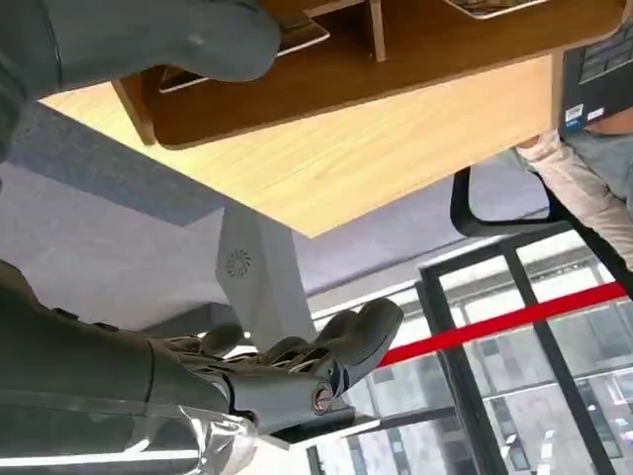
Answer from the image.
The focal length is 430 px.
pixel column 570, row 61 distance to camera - 41 cm
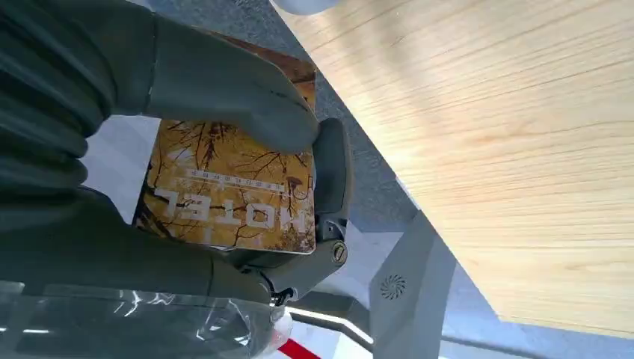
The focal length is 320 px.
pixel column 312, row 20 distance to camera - 18 cm
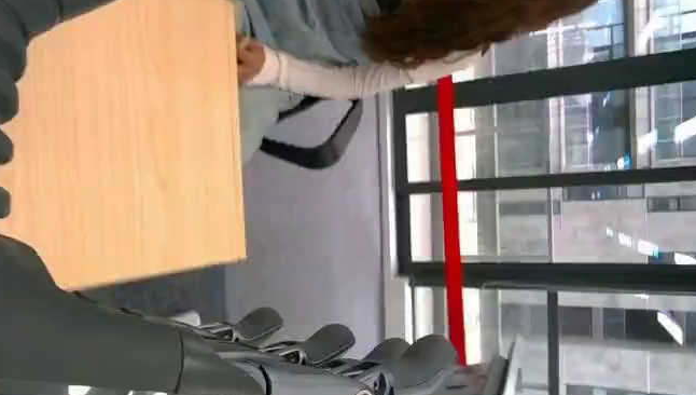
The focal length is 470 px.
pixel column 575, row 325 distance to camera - 332 cm
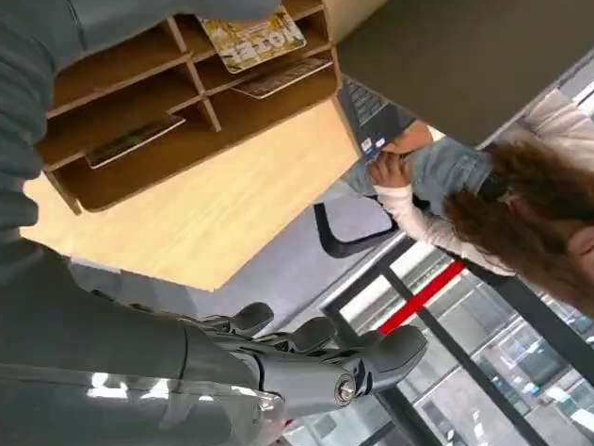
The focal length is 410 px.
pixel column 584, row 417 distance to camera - 286 cm
